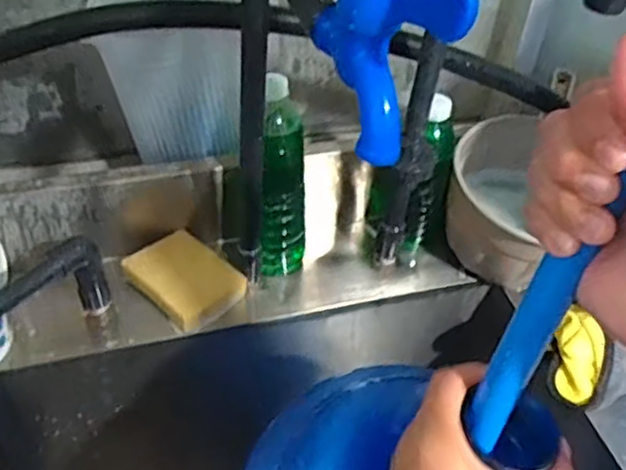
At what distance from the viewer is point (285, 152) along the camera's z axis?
60.3 cm

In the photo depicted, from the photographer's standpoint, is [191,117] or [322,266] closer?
[191,117]

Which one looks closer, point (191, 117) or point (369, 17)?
point (369, 17)

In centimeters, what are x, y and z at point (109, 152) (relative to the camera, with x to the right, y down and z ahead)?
(-23.3, -9.5, 74.8)

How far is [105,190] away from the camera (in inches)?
24.58

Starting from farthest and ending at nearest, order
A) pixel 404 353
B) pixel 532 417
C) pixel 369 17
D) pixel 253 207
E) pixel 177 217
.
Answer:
1. pixel 404 353
2. pixel 177 217
3. pixel 253 207
4. pixel 532 417
5. pixel 369 17

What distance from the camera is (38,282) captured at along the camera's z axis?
0.542 meters

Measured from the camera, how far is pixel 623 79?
9.24 inches

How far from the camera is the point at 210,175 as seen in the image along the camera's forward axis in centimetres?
64.2

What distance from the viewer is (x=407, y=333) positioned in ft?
2.421

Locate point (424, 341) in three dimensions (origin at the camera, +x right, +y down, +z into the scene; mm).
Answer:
(126, 121, 745)

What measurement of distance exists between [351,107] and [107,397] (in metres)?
0.427

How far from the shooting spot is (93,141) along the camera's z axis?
734 mm

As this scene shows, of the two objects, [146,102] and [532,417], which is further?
[146,102]

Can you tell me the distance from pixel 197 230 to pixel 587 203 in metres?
0.482

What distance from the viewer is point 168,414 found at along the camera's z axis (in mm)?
688

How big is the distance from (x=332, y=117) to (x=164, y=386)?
37.6cm

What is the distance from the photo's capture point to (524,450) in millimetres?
346

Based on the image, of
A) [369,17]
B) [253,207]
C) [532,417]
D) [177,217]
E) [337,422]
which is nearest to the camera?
[369,17]

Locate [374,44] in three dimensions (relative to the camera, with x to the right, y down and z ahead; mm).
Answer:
(27, -83, 286)

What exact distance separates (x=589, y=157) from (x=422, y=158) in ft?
1.116

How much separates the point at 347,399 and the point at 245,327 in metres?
0.164

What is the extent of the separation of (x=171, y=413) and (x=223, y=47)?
377mm
